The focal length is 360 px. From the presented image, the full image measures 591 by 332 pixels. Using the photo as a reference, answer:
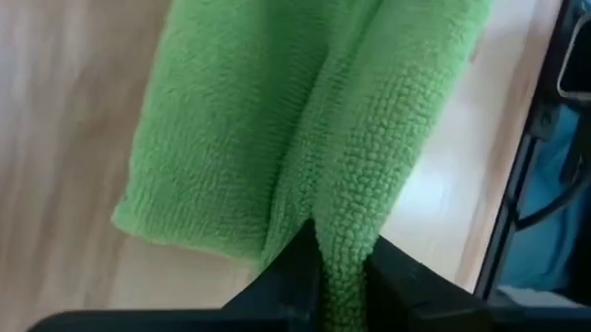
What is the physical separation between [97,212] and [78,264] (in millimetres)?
17

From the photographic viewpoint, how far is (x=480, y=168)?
6.82 inches

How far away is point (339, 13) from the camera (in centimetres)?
11.3

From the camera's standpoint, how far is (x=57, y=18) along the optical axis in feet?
0.28

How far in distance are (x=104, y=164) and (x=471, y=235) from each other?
0.561 feet

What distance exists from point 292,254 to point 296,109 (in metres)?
0.05

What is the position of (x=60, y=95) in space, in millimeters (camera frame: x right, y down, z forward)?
(-58, -17, 89)

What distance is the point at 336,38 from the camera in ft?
0.37

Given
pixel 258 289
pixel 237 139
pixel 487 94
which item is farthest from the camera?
pixel 487 94

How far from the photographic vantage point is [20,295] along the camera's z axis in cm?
9.3

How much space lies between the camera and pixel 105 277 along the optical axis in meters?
0.10

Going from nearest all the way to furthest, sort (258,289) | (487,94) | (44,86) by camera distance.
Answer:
1. (258,289)
2. (44,86)
3. (487,94)

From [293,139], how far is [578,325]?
0.09 m

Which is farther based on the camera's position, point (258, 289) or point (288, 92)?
point (288, 92)

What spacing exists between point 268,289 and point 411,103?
5.6cm

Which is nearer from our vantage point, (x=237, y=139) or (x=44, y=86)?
(x=44, y=86)

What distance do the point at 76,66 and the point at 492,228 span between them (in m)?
0.20

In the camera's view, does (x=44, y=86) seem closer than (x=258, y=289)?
No

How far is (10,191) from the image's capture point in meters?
0.09

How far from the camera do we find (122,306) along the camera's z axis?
105 mm

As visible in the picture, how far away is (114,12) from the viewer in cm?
9.0

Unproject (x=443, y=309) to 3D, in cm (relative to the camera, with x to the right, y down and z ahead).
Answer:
(2.4, 2.3, 5.6)

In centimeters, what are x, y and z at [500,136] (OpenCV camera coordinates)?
(10.1, -1.5, 17.5)
